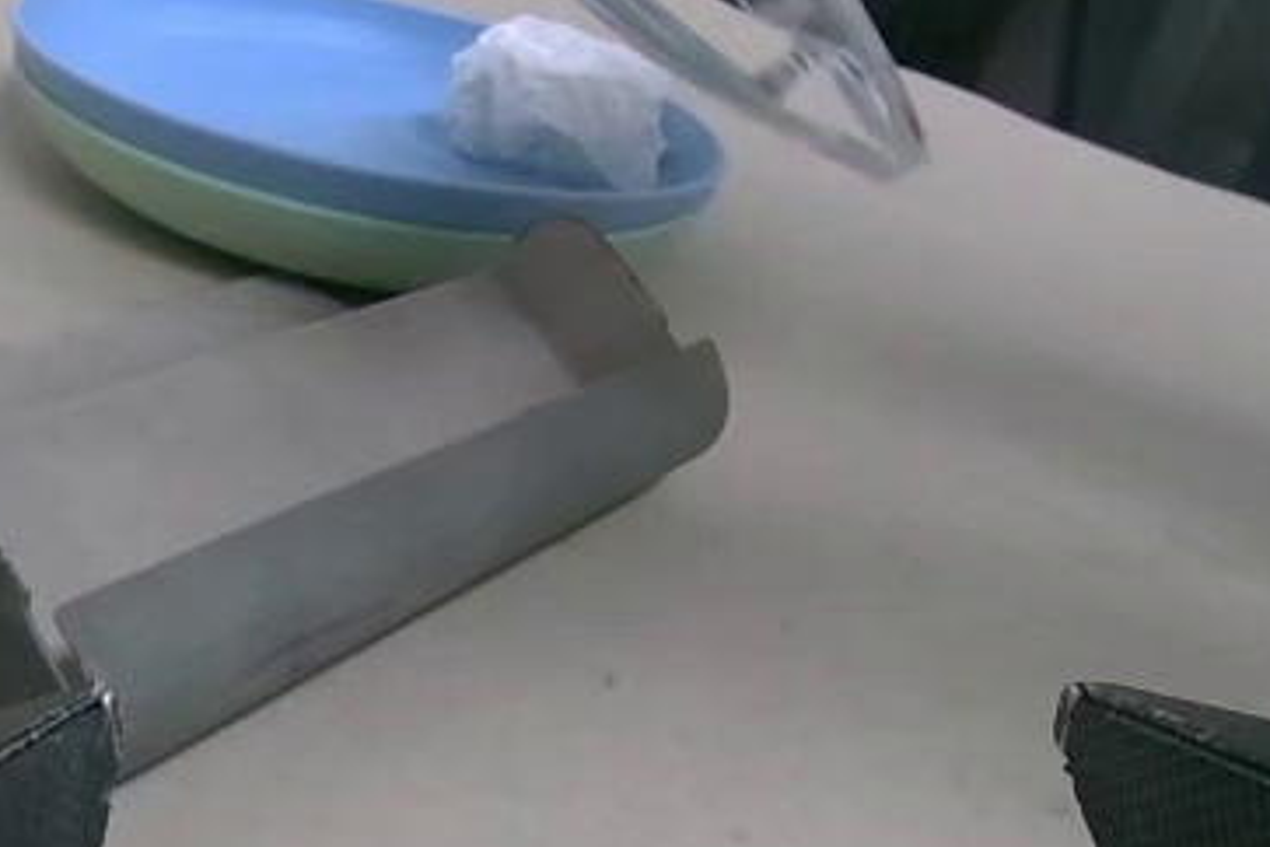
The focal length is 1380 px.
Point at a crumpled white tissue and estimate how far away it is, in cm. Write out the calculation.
Pixel: (554, 103)
Opposite edges: (448, 74), (663, 124)
Size in the image = √((663 - 448)² + (124 - 74)²) = 221 px
Real size ≈ 5.5 cm
Depth = focal length · real size / size in the image = 1380 · 5.5 / 221 = 34.3 cm
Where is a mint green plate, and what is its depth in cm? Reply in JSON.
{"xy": [271, 215], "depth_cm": 27.3}
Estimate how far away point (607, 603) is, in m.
0.229
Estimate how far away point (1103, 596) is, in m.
0.268
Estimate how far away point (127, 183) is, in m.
0.284
